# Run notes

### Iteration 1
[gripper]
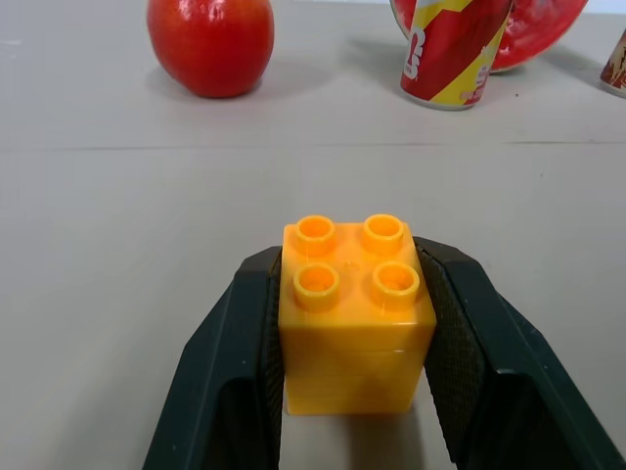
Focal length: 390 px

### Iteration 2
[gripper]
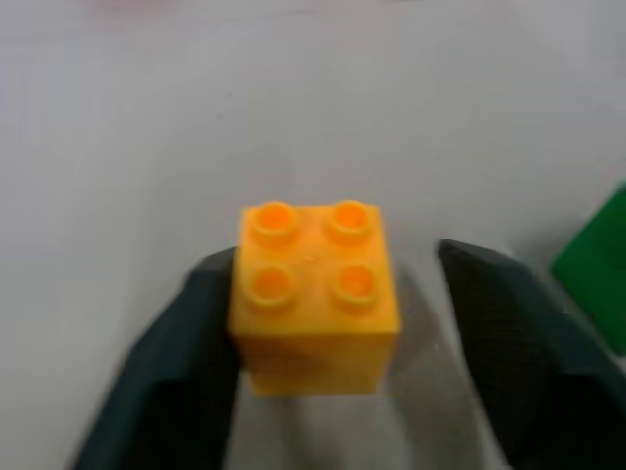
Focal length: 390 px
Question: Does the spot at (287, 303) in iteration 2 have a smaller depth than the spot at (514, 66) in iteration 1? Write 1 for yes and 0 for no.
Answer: 1

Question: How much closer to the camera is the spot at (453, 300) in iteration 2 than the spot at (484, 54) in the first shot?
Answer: 135 millimeters.

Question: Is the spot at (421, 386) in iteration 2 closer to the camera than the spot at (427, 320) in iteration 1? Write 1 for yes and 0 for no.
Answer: 0

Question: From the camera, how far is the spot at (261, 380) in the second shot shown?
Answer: ~91 millimeters.

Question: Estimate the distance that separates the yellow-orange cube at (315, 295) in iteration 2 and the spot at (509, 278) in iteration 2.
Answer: ~37 millimeters.

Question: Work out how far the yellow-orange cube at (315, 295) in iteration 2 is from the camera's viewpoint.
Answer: ~78 millimeters.

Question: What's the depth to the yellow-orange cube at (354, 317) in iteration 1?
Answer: ~76 millimeters.

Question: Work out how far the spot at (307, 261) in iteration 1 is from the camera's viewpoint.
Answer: ~89 millimeters.

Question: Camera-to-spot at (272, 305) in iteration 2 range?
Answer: ~74 millimeters.

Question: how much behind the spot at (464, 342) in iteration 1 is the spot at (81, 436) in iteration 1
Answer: ~31 millimeters.

